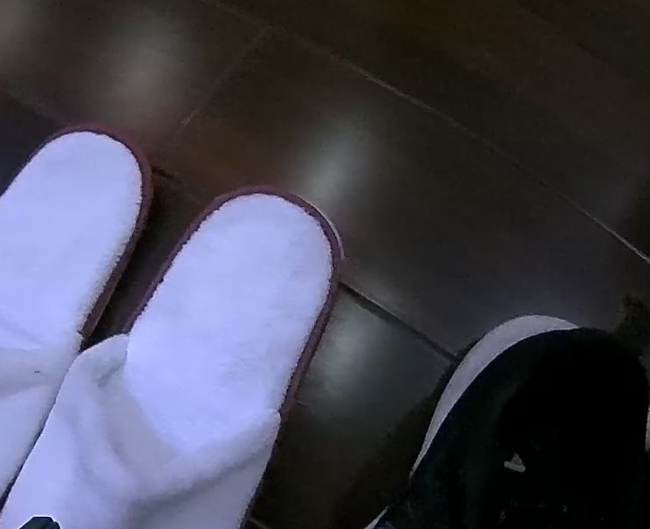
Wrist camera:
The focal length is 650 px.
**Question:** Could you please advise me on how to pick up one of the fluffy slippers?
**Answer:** Please grip it gently by the edge of its soft upper and lift it slowly, so that the fabric isn't pulled out of shape.

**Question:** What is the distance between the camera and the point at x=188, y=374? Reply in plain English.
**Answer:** The camera is 28.6 centimeters from the point at x=188, y=374.

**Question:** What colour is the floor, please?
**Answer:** The floor is a dark brown, almost black.

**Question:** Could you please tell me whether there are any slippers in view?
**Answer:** Yes, there are.

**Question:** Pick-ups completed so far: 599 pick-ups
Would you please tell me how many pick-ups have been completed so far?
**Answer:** So far, 599 pick-ups have been completed.

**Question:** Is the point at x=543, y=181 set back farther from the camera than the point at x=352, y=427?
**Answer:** Yes.

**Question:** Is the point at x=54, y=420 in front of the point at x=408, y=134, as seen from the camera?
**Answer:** Yes.

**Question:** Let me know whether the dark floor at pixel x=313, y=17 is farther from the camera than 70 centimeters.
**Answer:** No.

